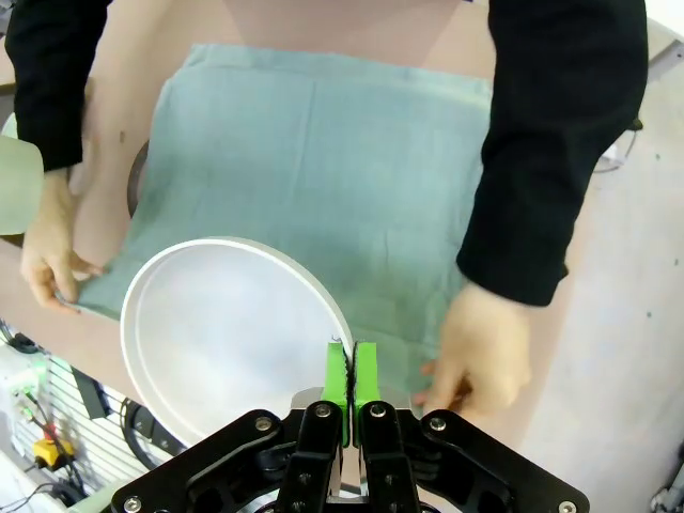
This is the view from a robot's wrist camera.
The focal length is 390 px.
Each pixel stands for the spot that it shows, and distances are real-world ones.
Report the point-to-point distance between point (343, 408) and point (665, 219). Answer in a sentence. Answer: The estimated distance from point (665, 219) to point (343, 408) is 160.8 cm.
Say the depth of point (343, 408). Answer in a sentence. Answer: Point (343, 408) is at a depth of 11.5 cm.
7 cm: is point (372, 416) farther than that from the camera? Answer yes or no. Answer: Yes.
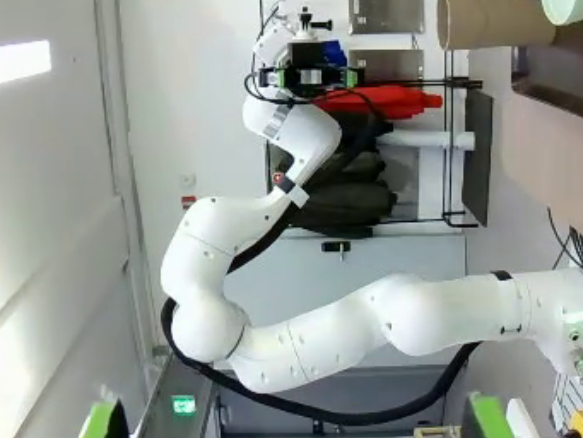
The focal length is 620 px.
Report the point-to-point distance between point (359, 211) and point (31, 14). Answer in a sentence. Answer: The estimated distance from point (31, 14) to point (359, 211) is 247.7 cm.
Say the depth of point (407, 88). Answer in a sentence. Answer: Point (407, 88) is at a depth of 402.4 cm.
290 cm: is point (190, 426) farther than that from the camera? Answer yes or no. Answer: Yes.
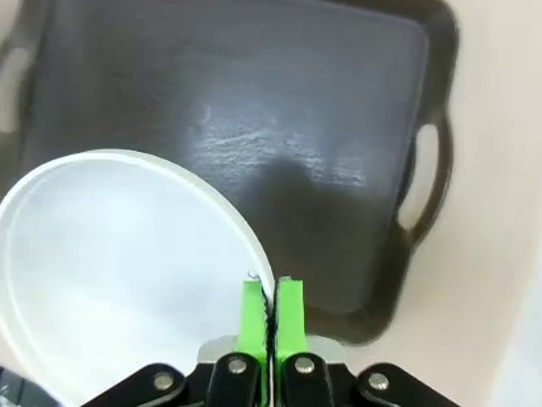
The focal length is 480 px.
Report the point-to-point distance between point (353, 90) and point (278, 185). Answer in a sentence. Answer: The estimated distance from point (278, 185) to point (353, 90) is 9.9 cm.
Say the depth of point (280, 176). Answer in a sentence. Answer: Point (280, 176) is at a depth of 39.0 cm.
20 cm: is point (450, 371) farther than that from the camera? Answer yes or no. Answer: Yes.
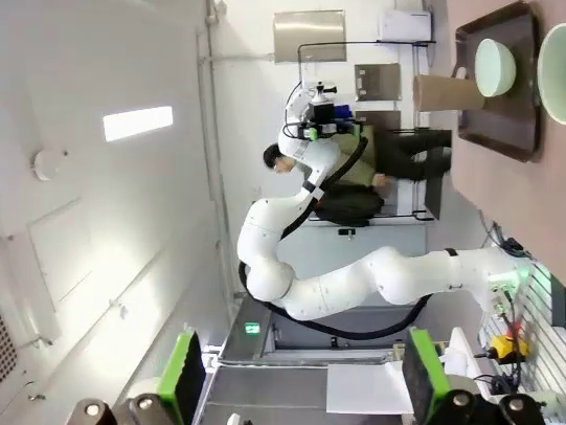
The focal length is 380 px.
Report the point-to-point distance between point (501, 207) and point (281, 48). Answer in a sentence. Answer: The estimated distance from point (281, 48) to point (501, 207) is 371.0 cm.
Say the depth of point (388, 13). Answer in a sentence. Answer: Point (388, 13) is at a depth of 326.7 cm.
200 cm: is point (474, 168) farther than that from the camera? Answer yes or no. Answer: No.
